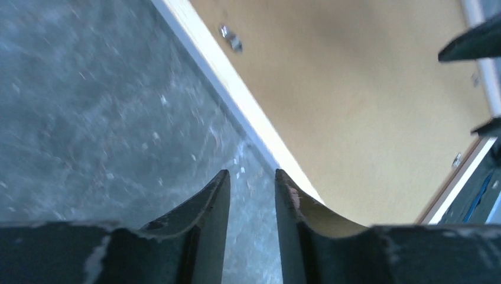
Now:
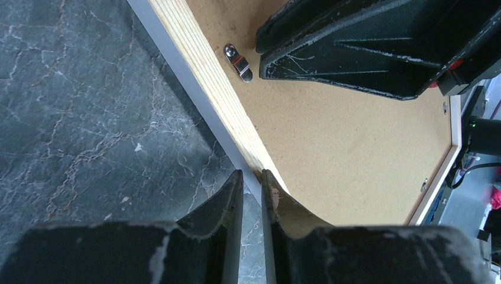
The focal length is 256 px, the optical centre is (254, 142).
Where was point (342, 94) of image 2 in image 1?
[336, 55]
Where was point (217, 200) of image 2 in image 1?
on the gripper
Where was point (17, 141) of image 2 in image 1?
[86, 82]
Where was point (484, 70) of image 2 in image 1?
moved
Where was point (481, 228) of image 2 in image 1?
out of view
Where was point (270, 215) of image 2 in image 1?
on the gripper
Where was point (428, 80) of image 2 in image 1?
moved
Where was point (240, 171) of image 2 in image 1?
on the gripper
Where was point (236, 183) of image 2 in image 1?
on the gripper
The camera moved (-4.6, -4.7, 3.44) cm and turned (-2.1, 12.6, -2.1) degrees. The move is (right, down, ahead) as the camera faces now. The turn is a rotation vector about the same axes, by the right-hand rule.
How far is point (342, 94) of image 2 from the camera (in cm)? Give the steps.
In image 1: (336, 55)
Lens distortion: small
With the camera's turn undone = (336, 55) rotated by (2.1, -12.6, 2.1) degrees = (281, 51)
Shift in x = 281 - 342 = -61 px
Pixels from centre = 281 - 254 = 27 px
Depth = (focal length * move right - pixels from centre * move ahead) / shift = (256 * (-4.6) - 27 * 3.44) / (-61) = (-1177.6 - 92.88) / (-61) = -1270.48 / (-61) = 20.8 cm
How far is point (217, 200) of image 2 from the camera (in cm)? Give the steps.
In image 1: it moves with the camera, so can't triangulate
Depth by eye: about 9.7 cm
